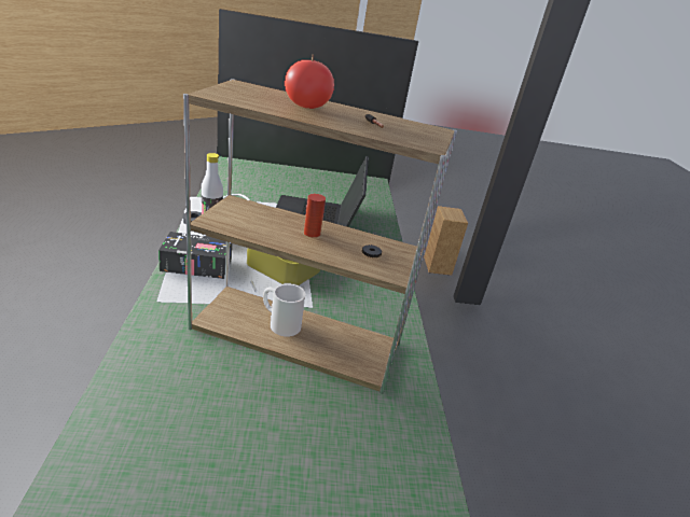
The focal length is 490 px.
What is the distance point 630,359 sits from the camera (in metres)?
2.463

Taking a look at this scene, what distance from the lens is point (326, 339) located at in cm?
109.6

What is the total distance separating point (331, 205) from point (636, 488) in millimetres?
1516

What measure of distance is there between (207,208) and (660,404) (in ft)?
6.993

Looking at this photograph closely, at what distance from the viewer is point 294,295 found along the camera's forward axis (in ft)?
3.630

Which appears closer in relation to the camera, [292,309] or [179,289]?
[292,309]

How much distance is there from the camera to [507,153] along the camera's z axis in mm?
2229

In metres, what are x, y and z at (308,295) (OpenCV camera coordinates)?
(-0.092, 0.095, 1.254)

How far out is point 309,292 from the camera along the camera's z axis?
1266mm

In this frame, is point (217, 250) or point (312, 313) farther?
point (217, 250)

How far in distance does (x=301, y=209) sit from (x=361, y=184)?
27.4 cm

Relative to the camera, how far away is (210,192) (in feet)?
4.503

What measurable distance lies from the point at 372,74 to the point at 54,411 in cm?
164.6

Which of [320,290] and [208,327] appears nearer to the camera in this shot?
[208,327]

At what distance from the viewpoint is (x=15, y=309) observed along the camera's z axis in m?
2.116

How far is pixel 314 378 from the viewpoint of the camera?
3.318 feet

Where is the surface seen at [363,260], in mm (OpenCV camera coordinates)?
(36, 3, 932)
